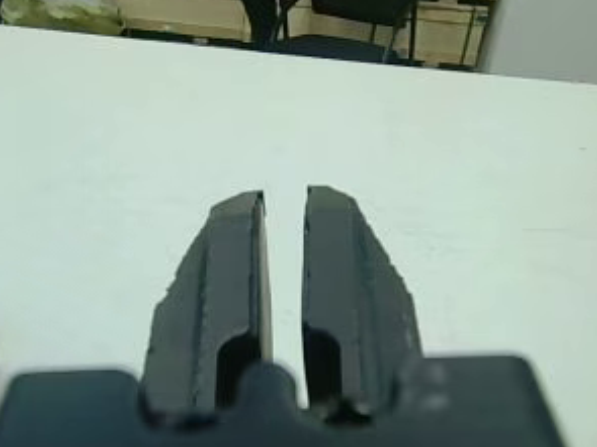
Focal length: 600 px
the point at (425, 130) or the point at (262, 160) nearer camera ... The point at (262, 160).
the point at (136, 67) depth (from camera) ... 22.4 inches.
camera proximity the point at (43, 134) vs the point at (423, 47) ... The point at (43, 134).
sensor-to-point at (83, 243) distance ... 10.8 inches.
